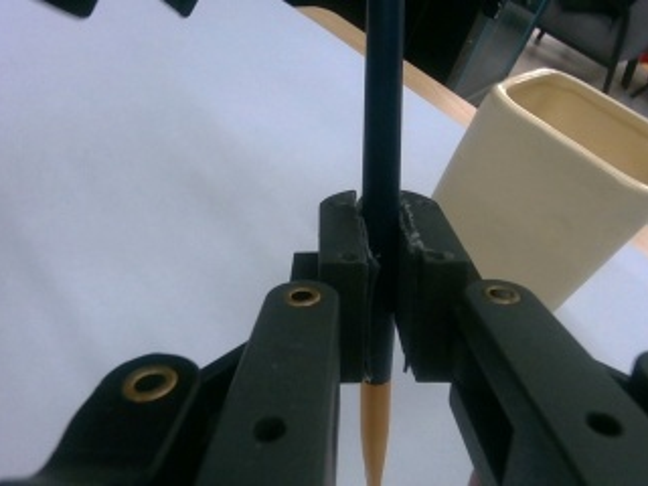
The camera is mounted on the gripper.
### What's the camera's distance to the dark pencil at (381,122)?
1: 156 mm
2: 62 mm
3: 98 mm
3

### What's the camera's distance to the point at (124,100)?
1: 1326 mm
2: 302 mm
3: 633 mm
2

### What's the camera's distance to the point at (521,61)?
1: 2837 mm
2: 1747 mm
1

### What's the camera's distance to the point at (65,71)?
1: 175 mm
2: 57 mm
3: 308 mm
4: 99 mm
3

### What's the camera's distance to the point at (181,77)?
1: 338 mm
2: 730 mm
1

